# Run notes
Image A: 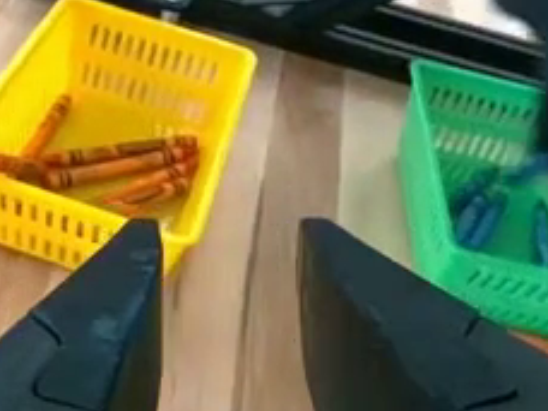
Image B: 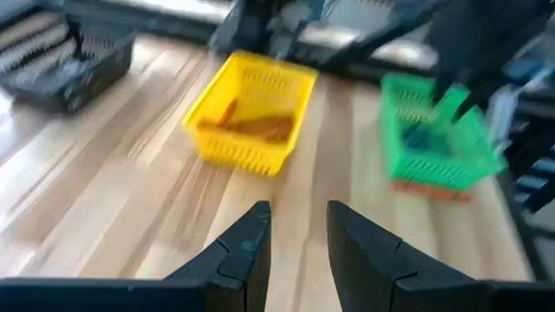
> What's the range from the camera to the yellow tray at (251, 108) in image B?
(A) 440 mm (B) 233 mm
A
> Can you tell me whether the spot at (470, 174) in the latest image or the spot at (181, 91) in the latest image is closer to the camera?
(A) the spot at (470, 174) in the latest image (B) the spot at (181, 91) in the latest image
A
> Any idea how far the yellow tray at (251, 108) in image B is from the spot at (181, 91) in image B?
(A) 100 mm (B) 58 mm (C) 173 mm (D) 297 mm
A
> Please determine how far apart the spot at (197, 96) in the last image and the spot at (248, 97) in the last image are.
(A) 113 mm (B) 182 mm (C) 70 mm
C
